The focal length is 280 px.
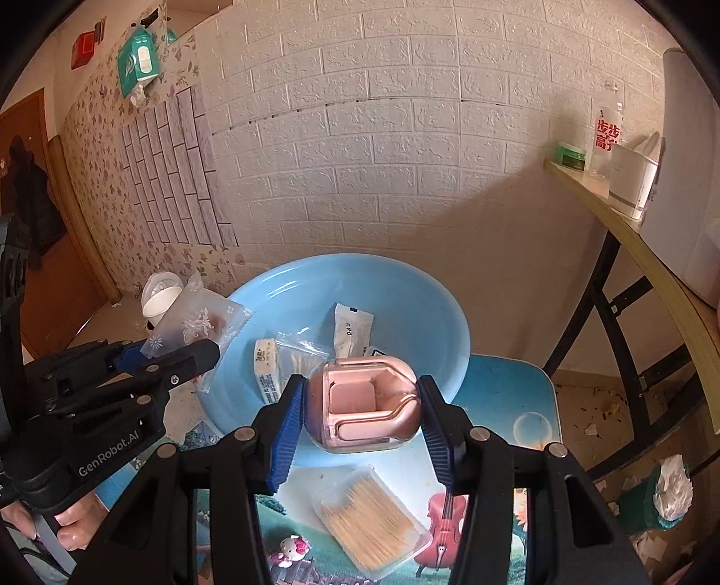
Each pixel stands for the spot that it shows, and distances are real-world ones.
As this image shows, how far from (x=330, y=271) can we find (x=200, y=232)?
2.694ft

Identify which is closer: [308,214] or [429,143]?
[429,143]

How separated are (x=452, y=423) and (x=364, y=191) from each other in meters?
0.63

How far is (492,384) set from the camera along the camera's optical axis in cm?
28.7

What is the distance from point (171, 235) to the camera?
3.121 feet

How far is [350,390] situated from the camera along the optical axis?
107mm

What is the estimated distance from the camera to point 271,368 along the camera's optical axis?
9.80 inches

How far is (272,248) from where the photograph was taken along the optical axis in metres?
0.83

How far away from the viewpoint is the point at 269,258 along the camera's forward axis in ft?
2.83

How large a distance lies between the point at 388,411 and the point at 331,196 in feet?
2.15

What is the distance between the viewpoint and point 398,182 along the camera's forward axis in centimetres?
58.6

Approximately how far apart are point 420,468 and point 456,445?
19.1cm

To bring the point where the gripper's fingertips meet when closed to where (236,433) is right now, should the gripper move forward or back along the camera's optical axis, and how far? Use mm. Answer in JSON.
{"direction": "back", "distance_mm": 56}

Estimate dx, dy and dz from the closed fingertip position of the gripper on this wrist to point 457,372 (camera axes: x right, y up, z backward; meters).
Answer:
(0.071, -0.011, -0.063)

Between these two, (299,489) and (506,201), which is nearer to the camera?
(299,489)

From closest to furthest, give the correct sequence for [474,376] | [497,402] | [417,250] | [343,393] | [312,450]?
[343,393] < [312,450] < [497,402] < [474,376] < [417,250]

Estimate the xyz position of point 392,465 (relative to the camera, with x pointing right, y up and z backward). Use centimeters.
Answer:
(3.0, -14.7, -22.9)

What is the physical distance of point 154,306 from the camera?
334mm

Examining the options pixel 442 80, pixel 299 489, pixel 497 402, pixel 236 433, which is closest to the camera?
pixel 236 433

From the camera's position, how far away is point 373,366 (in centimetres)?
11.1

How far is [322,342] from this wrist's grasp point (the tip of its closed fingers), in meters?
0.21

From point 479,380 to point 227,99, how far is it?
0.85 m

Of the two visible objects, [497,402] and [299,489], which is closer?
[299,489]

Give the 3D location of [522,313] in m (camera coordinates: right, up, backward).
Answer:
(0.466, -0.014, -0.697)

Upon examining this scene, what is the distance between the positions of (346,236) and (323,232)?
0.07m

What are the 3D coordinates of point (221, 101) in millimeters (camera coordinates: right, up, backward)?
(-386, 576, -529)

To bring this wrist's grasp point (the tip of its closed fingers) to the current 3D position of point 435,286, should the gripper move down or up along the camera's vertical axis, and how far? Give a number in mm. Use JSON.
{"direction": "up", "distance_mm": 60}
